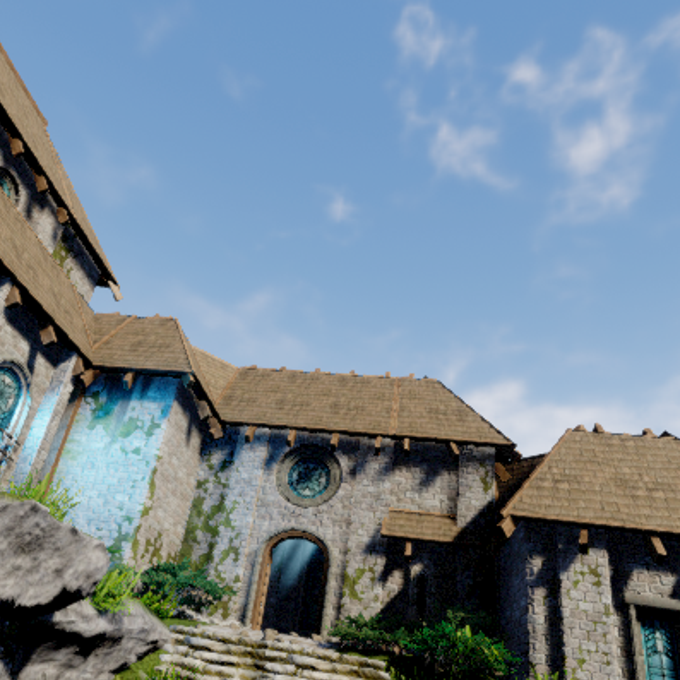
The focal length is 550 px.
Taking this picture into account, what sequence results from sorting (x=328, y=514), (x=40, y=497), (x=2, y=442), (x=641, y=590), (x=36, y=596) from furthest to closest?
1. (x=328, y=514)
2. (x=2, y=442)
3. (x=641, y=590)
4. (x=40, y=497)
5. (x=36, y=596)

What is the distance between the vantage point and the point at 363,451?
1642 centimetres

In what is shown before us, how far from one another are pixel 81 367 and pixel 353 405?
8396mm

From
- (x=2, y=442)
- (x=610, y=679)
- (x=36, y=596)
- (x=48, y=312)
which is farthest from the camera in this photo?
(x=48, y=312)

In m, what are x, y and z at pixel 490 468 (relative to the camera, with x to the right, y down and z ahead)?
(4.27, 3.79, 15.86)

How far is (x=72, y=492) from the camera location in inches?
521

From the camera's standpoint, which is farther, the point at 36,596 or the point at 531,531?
the point at 531,531

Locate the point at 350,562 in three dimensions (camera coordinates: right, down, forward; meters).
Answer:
(0.26, 6.19, 14.55)

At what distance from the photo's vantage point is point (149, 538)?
13.3 metres

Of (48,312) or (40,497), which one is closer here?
(40,497)

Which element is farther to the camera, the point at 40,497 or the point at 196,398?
the point at 196,398

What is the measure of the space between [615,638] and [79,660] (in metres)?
10.1

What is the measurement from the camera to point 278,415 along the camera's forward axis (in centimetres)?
1726

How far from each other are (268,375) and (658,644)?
535 inches

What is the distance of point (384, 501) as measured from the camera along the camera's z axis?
610 inches

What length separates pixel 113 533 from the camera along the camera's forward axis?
1256 cm

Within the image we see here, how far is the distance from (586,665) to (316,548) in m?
11.9

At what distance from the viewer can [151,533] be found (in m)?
13.4

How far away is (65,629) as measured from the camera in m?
6.88

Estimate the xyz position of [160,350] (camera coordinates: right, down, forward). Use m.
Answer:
(-5.35, 0.37, 15.85)

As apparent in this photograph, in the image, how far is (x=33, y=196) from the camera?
57.6 ft

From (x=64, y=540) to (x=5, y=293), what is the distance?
26.3 ft

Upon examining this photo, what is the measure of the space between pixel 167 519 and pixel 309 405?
5898 mm
